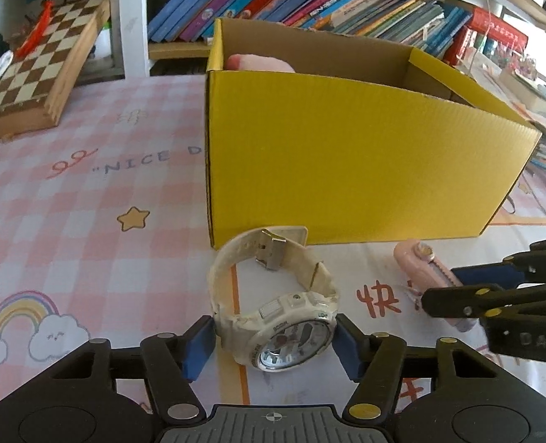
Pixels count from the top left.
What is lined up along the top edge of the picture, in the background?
A row of books
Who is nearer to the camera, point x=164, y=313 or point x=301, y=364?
Point x=301, y=364.
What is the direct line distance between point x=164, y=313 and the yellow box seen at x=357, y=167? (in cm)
14 cm.
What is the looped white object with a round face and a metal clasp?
It is a white wristwatch.
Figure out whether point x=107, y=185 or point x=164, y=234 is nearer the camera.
Point x=164, y=234.
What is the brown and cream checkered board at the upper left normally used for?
Playing chess or checkers
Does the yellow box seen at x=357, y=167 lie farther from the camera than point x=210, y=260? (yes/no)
No.
